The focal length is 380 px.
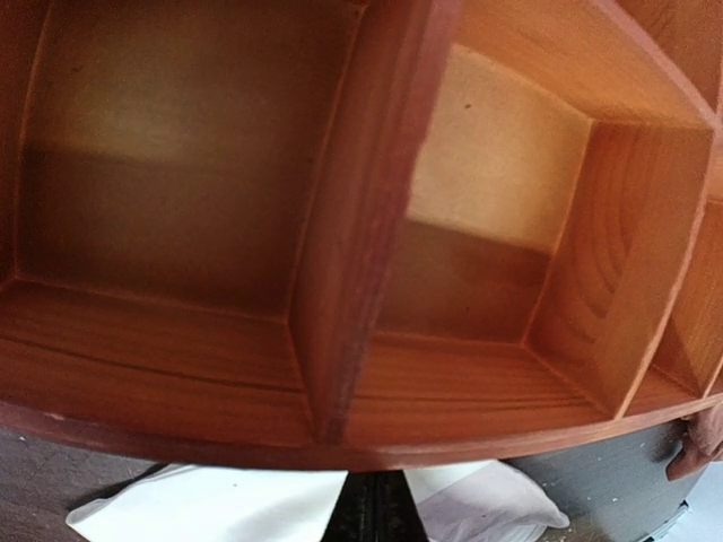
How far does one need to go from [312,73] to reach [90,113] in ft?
0.176

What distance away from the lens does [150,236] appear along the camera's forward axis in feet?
0.262

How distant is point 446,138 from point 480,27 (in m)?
0.031

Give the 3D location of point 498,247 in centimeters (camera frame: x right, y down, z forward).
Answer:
(3.8, -1.0, 11.0)

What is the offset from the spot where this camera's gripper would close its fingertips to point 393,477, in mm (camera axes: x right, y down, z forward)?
(4, -7, -13)

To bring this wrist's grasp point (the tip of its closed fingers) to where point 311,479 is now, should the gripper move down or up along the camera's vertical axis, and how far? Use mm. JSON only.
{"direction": "down", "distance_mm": 19}

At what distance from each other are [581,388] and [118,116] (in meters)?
0.143

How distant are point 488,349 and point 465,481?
0.071 meters

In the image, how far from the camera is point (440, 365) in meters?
0.097

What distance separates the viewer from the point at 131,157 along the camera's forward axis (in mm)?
72

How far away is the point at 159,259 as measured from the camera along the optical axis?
0.082m

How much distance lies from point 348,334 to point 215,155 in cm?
5.5

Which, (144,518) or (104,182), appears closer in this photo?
(104,182)

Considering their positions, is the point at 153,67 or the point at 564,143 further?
the point at 564,143

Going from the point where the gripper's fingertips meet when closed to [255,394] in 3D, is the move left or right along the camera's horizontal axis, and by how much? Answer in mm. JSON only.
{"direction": "left", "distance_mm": 22}

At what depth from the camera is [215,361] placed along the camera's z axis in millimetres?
70

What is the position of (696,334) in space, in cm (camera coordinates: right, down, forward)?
(14.6, 2.4, 12.7)

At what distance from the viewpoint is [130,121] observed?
6.9cm

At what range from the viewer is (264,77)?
0.076 m

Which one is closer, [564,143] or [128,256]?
[128,256]

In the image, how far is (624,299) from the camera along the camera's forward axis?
9.1 centimetres

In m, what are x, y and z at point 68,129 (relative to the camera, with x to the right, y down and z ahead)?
(-0.071, -0.036, 0.064)

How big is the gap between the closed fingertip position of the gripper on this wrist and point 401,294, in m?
0.051

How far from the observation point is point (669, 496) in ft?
1.110

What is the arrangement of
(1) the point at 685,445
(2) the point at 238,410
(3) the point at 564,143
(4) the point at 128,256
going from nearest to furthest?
(2) the point at 238,410
(4) the point at 128,256
(3) the point at 564,143
(1) the point at 685,445

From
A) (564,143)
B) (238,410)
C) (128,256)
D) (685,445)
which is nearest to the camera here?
(238,410)

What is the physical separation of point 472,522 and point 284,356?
15.2cm
